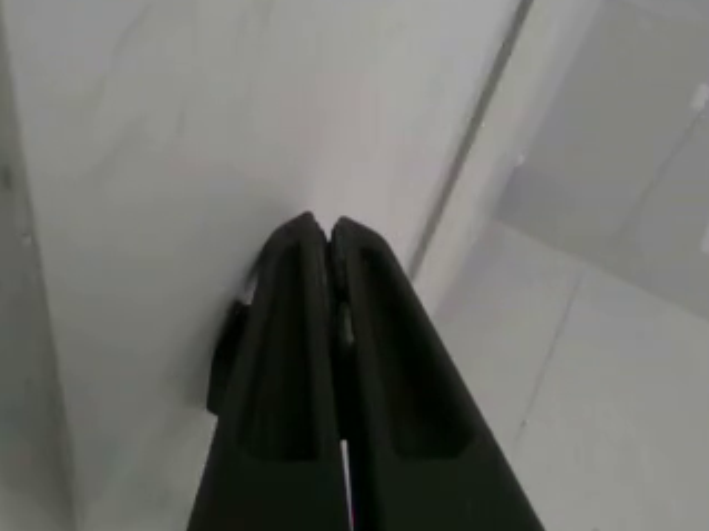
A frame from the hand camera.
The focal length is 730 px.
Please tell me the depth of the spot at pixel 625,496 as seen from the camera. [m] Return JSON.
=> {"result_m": 0.879}
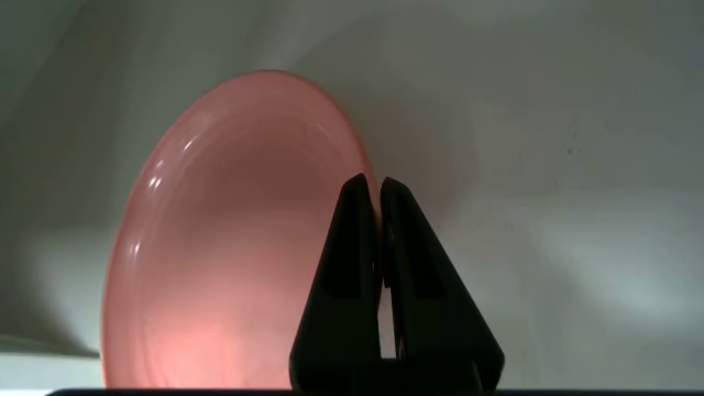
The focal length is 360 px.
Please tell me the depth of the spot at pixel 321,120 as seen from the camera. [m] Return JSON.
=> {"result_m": 0.142}
